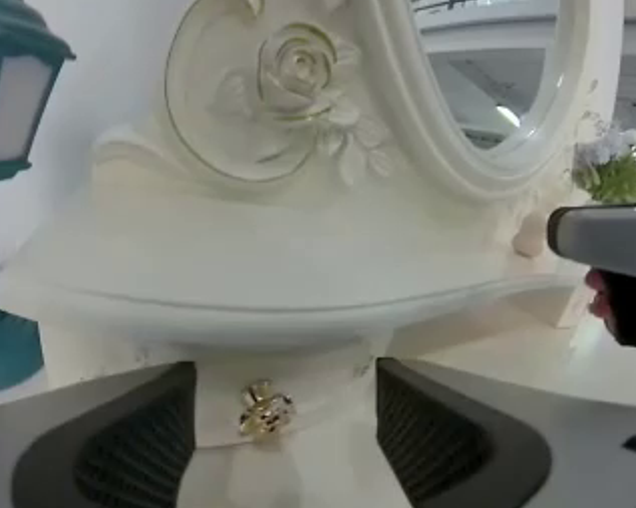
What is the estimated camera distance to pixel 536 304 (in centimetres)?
41.5

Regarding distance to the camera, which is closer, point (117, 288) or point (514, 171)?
point (117, 288)

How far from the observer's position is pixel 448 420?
2.65 inches

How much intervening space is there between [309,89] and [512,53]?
3.271 meters

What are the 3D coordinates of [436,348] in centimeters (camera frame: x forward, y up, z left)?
(28.7, -9.3, -11.5)

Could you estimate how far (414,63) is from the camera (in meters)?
0.212

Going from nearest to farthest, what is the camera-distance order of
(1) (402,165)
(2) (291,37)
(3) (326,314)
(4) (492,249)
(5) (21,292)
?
(5) (21,292) < (3) (326,314) < (2) (291,37) < (1) (402,165) < (4) (492,249)

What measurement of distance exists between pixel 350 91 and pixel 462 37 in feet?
10.572

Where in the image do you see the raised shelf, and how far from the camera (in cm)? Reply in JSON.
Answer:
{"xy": [247, 288], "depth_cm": 10.3}

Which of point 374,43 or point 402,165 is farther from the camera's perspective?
point 402,165

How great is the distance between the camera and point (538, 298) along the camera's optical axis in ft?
1.351

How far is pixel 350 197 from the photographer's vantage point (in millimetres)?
255

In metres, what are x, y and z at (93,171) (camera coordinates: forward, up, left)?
(0.157, 0.049, 0.143)

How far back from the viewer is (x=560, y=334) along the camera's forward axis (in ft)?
1.247

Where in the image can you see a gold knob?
(263, 408)

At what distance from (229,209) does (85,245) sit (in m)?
0.107

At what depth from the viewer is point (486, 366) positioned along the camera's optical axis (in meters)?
0.278

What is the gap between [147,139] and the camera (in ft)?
0.518

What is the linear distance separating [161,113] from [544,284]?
35.2 centimetres
